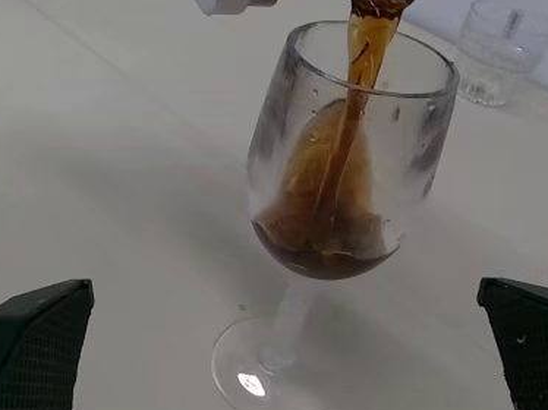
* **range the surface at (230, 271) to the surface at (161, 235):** 5.2 cm.
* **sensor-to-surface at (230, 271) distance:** 35.2 cm.
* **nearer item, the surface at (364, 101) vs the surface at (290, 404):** The surface at (364, 101).
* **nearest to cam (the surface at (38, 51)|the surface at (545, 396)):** The surface at (545, 396).
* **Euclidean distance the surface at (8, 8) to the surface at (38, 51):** 9.7 cm.
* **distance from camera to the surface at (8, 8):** 57.1 cm.
